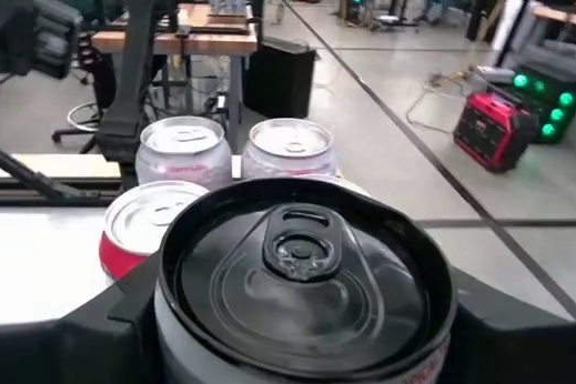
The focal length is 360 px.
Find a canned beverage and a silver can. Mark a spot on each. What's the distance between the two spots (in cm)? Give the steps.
Canned beverage: pixel (289, 145), depth ≈ 23.0 cm
Silver can: pixel (183, 151), depth ≈ 23.1 cm
Gap in the image plane ≈ 6.8 cm
Depth gap = 23.1 - 23.0 = 0.1 cm
Straight-line distance = √(gap in the image plane² + depth gap²) = √(6.8² + 0.1²) = 6.8 cm
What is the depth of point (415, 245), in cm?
8.3
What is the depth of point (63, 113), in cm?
263.0
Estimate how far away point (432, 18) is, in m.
4.653
